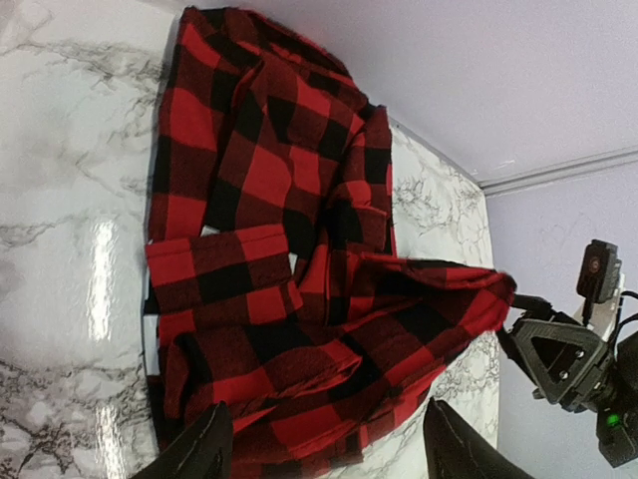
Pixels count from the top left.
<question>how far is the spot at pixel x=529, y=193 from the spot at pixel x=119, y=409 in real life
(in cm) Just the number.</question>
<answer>84.0</answer>
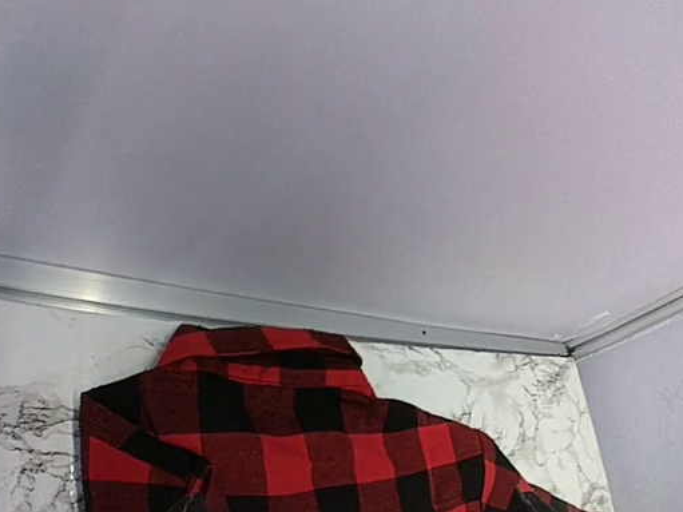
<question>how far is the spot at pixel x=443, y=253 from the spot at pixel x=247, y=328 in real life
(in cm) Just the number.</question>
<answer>15.2</answer>
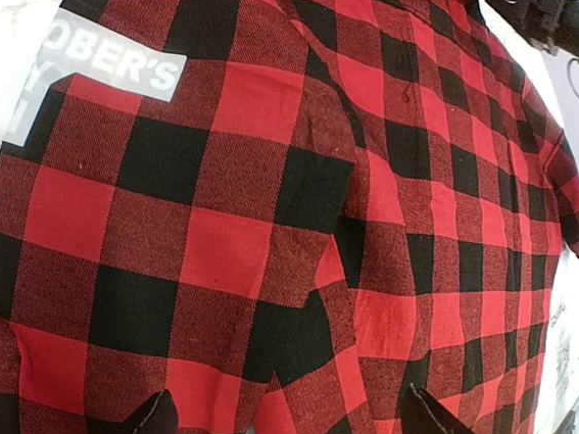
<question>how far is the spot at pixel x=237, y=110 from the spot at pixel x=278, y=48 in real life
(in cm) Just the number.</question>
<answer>3.8</answer>
